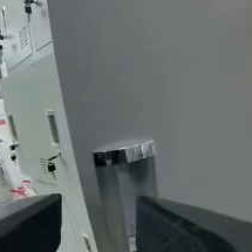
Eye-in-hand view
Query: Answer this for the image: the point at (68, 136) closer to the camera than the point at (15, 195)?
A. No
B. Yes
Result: B
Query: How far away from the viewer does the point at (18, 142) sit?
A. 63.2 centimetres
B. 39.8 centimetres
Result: A
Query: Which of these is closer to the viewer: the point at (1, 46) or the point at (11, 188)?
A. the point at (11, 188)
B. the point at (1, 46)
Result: B
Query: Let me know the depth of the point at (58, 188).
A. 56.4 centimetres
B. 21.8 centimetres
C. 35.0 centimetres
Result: A
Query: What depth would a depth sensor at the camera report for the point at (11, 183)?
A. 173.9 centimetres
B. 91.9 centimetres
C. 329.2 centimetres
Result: A
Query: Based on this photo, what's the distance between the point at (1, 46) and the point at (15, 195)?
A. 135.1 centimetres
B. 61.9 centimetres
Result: A
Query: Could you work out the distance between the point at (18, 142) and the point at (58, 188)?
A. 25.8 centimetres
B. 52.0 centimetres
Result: A
